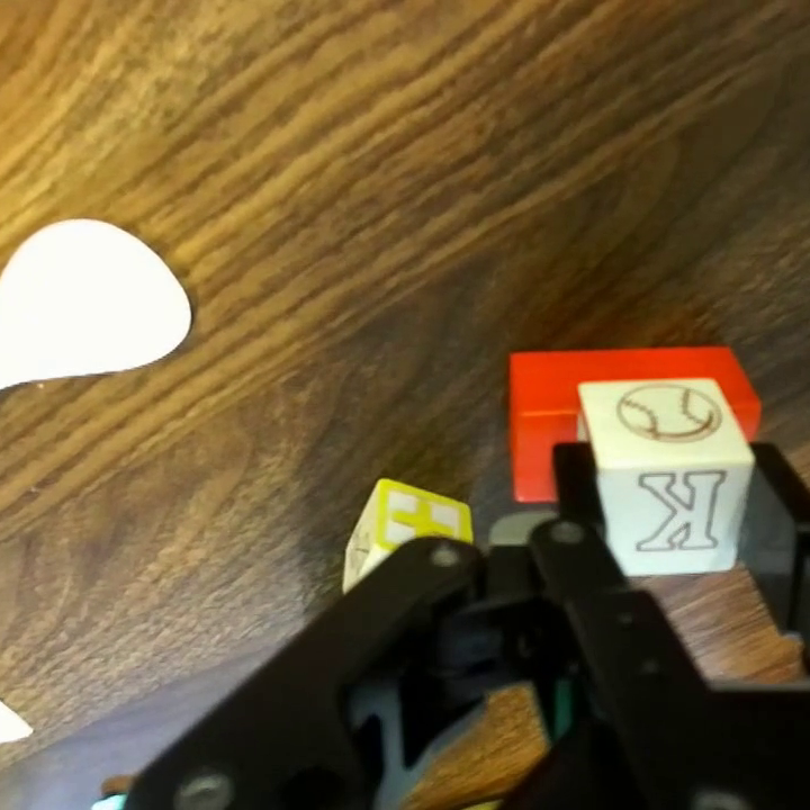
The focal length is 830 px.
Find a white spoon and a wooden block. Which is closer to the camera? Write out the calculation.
White spoon: at (88, 307), depth ≈ 19.3 cm
Wooden block: at (664, 429), depth ≈ 16.4 cm
Compare the depths: 16.4 < 19.3
Answer: wooden block
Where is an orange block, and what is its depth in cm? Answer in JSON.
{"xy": [548, 372], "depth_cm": 19.8}
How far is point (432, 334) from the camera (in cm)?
21.5
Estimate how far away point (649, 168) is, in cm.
19.2
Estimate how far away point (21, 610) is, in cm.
26.5
